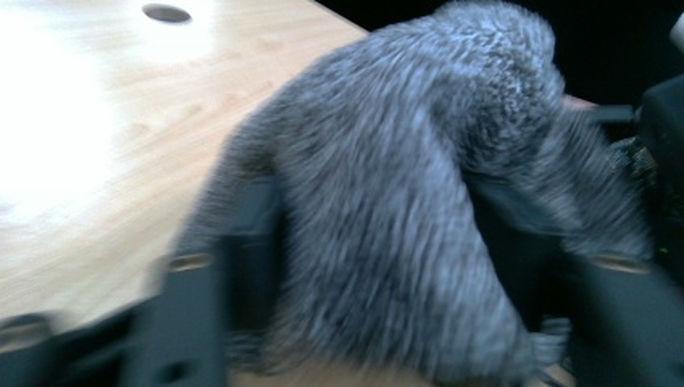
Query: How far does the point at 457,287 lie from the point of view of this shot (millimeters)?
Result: roughly 77 mm
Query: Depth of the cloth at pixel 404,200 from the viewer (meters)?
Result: roughly 0.081 m
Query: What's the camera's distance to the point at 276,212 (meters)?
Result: roughly 0.086 m
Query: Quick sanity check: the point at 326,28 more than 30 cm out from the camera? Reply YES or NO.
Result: YES
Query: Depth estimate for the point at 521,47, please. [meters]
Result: roughly 0.089 m
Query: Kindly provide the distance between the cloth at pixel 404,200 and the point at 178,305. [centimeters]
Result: roughly 5.1 cm
